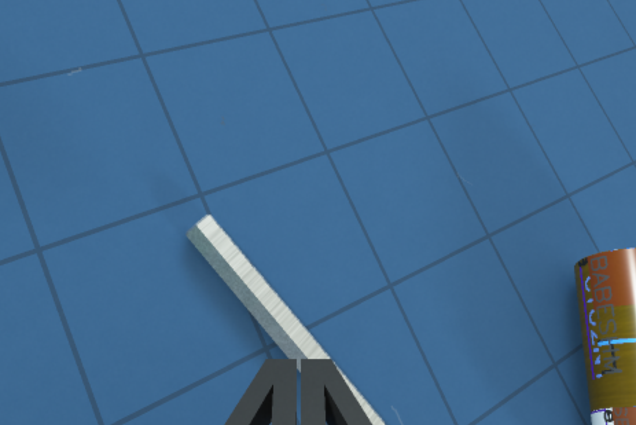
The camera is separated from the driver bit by 12.3 cm.
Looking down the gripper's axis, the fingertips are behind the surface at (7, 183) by 2.4 cm.
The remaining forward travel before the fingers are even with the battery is 2.8 cm.
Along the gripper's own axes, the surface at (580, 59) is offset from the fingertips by 8.2 cm right, 1.7 cm up and 11.3 cm forward.
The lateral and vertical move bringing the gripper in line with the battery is 6.7 cm right and 2.4 cm down.
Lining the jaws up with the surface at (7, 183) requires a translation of 5.0 cm left and 1.9 cm up.
